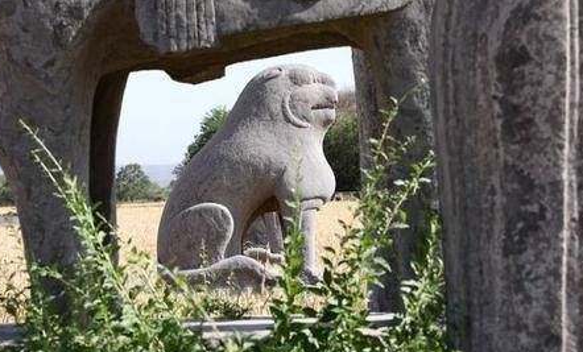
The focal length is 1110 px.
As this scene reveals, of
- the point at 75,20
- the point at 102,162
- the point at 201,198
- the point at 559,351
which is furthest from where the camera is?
the point at 201,198

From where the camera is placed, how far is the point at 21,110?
11.8 ft

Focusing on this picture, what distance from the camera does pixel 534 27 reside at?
92.9 inches

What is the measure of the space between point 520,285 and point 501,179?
0.23 m

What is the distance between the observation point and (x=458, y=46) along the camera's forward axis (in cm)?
248

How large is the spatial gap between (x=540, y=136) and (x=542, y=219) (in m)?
0.18

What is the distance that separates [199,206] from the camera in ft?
25.2

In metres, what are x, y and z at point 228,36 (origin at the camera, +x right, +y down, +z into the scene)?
(-0.20, -0.45, 3.59)

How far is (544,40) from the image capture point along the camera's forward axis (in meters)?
2.35

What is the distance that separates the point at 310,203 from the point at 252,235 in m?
1.51

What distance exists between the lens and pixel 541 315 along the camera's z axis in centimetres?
235

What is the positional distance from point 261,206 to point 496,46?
560 centimetres

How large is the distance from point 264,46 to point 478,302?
1649 millimetres

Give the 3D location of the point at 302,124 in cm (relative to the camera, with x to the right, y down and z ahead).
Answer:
(8, -37, 811)

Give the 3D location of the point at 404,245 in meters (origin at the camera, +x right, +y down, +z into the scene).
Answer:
(0.37, 0.23, 3.65)

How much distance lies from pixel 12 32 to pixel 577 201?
1962mm

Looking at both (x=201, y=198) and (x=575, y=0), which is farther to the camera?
(x=201, y=198)

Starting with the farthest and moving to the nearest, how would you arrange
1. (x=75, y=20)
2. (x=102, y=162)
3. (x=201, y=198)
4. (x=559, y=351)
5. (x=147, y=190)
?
(x=147, y=190) → (x=201, y=198) → (x=102, y=162) → (x=75, y=20) → (x=559, y=351)

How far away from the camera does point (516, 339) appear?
237cm

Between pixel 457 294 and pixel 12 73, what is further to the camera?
pixel 12 73

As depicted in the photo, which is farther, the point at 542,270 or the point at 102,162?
the point at 102,162

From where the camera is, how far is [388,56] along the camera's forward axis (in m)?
3.65

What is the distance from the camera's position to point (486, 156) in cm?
242
